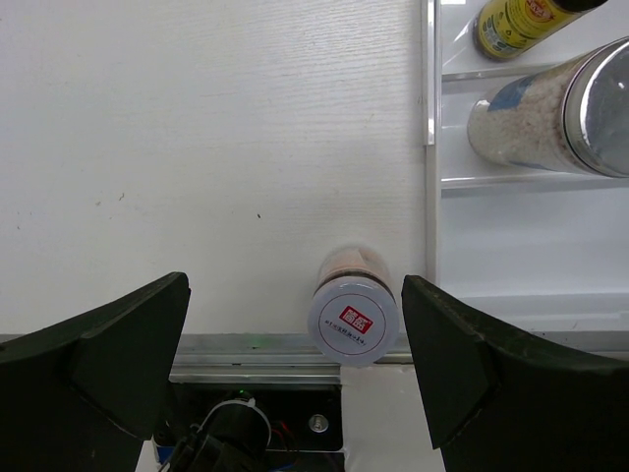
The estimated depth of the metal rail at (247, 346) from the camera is 38.1 centimeters.
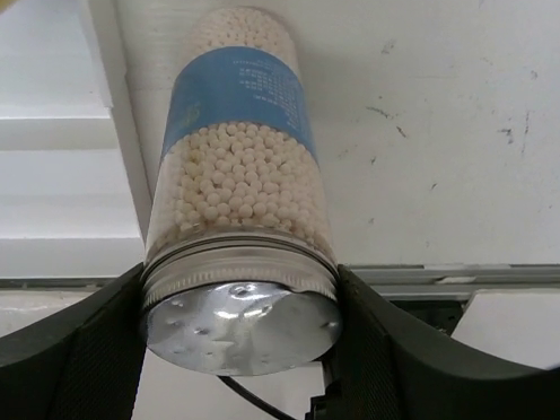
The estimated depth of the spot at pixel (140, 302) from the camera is 12.2 centimeters.
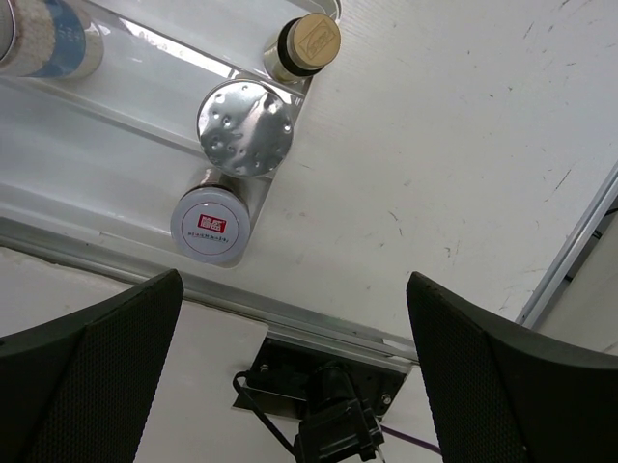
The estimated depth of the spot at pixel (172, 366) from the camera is 44.6 centimeters.
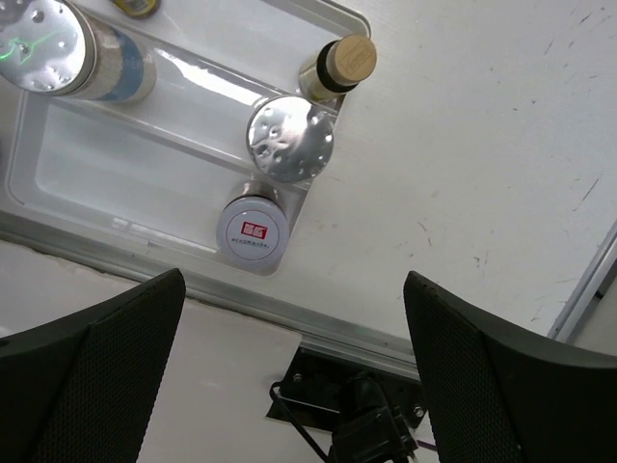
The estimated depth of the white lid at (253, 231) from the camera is 31.7 centimeters.
